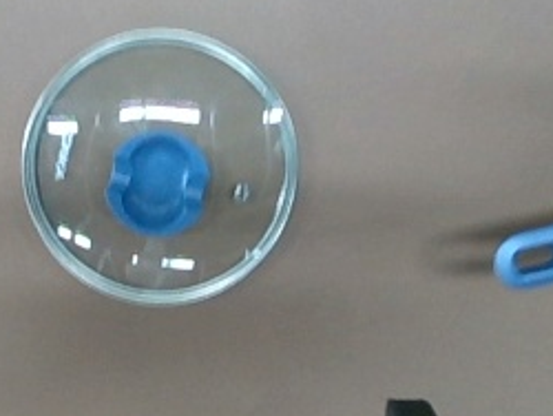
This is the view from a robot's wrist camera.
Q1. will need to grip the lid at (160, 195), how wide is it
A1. Around 0.174 m.

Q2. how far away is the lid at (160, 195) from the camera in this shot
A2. Around 0.516 m.

